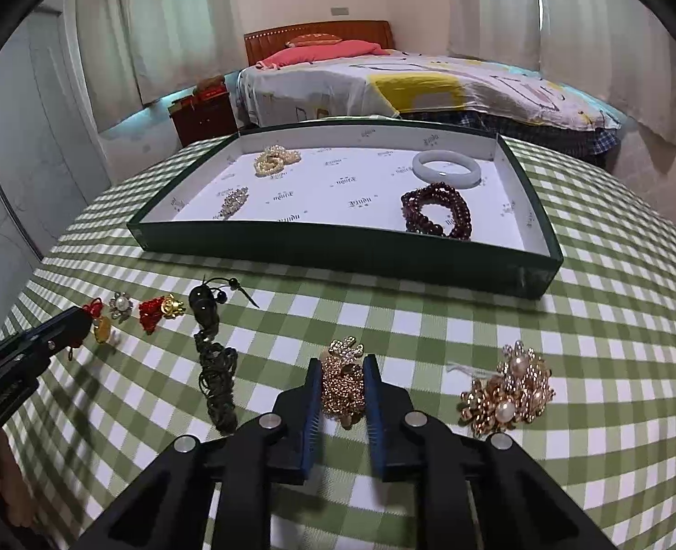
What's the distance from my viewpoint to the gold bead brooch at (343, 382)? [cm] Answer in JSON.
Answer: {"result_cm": 11.9}
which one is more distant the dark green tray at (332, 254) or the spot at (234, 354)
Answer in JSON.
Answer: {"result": "dark green tray at (332, 254)"}
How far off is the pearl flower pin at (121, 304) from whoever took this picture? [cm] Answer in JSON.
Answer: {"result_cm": 16.5}
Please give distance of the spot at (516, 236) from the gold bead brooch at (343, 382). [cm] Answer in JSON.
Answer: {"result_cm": 16.2}
